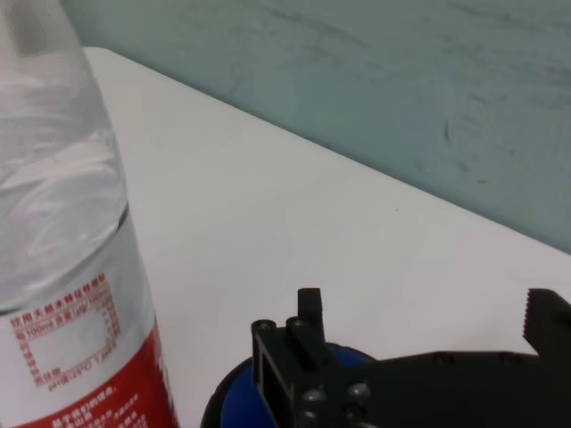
### How long would a straight line from the point at 216,76 to the point at 56,78 be?
[A] 0.31 m
[B] 0.48 m
B

### For the point at 336,410 and the point at 448,112, whose distance to the camera is larger?
[A] the point at 448,112
[B] the point at 336,410
A

### i need the depth for the point at 41,62
[A] 0.20 m
[B] 0.11 m
B

### how far is the point at 536,294 from the point at 448,112 in real life
[A] 0.10 m
[B] 0.94 m
[C] 0.45 m
[D] 0.21 m
D

### Quick check: how far is the point at 41,62 from the point at 336,410?
[A] 0.09 m
[B] 0.06 m
A

### How far away from the viewer does the point at 201,345 sit?
[A] 0.12 m
[B] 0.27 m
[C] 0.59 m
[D] 0.06 m
B

### nearer the camera? the point at 56,78 or the point at 536,294
[A] the point at 56,78
[B] the point at 536,294
A

### Tell me the distance from the viewpoint to the point at 216,76.
[A] 2.62 m
[B] 1.58 m
[C] 0.95 m
[D] 0.57 m
D

